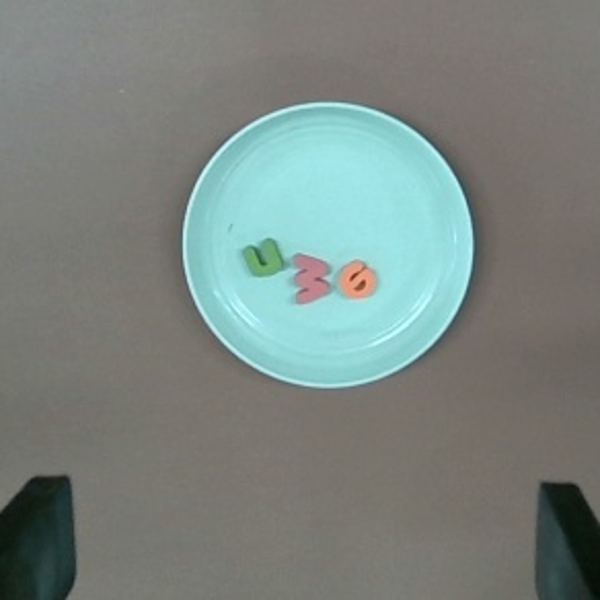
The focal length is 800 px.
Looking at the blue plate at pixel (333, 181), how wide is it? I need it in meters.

About 0.198 m, judging by the image.

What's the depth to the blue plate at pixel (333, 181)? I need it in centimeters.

The blue plate at pixel (333, 181) sits about 55.6 cm away.

